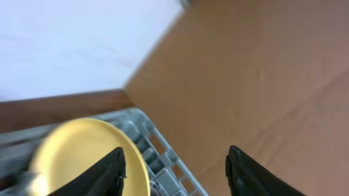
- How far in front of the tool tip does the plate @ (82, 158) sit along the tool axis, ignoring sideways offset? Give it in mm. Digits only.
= 139
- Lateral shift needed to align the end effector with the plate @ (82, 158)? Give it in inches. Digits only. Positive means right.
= -5.6
